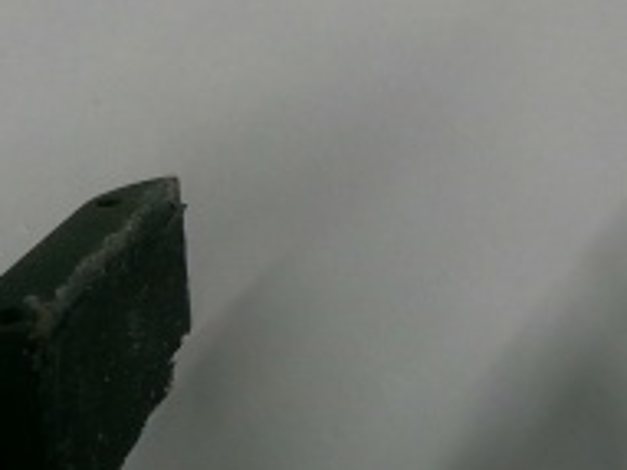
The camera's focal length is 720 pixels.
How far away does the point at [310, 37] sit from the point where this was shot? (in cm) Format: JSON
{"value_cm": 15.2}

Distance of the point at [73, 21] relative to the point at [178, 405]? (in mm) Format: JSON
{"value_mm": 84}

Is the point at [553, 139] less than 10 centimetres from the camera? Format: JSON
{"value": false}

